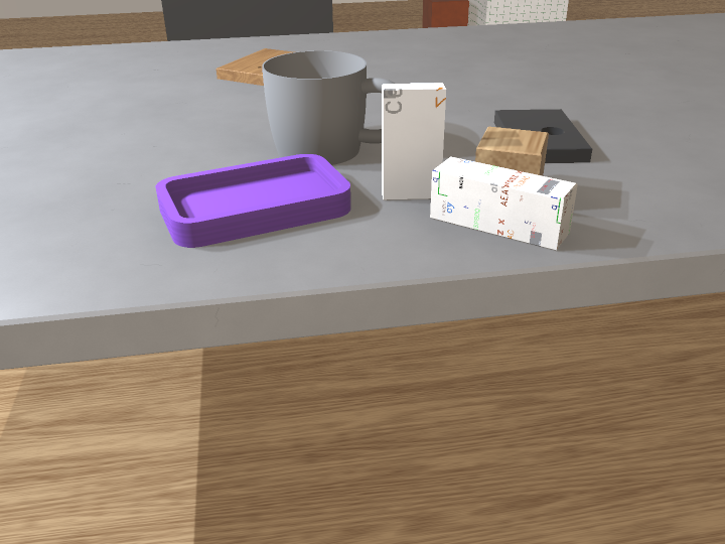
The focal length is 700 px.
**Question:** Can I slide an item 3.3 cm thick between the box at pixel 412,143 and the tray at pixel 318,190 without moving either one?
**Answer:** No.

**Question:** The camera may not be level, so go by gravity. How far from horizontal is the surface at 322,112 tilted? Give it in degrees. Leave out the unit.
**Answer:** 87

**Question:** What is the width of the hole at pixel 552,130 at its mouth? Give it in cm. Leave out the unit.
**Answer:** 1.7

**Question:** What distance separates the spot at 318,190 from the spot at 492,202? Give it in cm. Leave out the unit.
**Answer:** 11.5

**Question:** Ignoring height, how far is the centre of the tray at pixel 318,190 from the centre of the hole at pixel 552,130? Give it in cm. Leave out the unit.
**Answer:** 23.4

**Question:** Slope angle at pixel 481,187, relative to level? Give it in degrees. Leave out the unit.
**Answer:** 89

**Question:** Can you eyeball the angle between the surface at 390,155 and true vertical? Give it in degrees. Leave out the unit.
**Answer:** 0

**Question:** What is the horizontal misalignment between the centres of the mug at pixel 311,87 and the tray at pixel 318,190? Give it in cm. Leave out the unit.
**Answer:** 10.2

